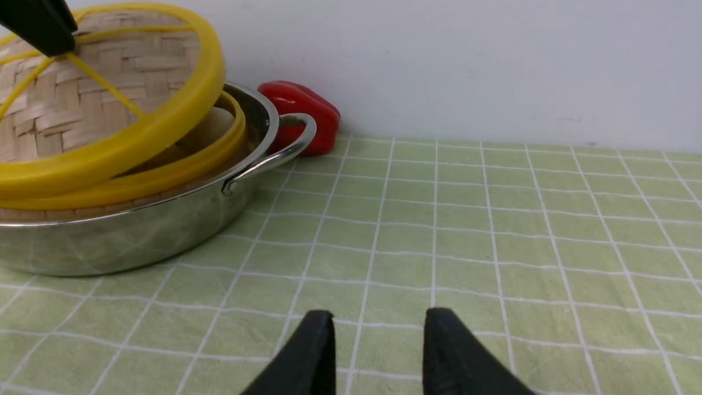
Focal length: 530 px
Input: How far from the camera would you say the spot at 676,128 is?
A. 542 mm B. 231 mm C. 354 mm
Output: A.
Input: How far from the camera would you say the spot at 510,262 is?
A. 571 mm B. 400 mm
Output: B.
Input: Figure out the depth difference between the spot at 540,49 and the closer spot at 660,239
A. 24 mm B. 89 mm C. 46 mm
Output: B.
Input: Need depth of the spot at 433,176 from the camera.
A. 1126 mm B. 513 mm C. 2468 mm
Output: B.
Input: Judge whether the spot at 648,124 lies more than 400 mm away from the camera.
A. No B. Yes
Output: B.
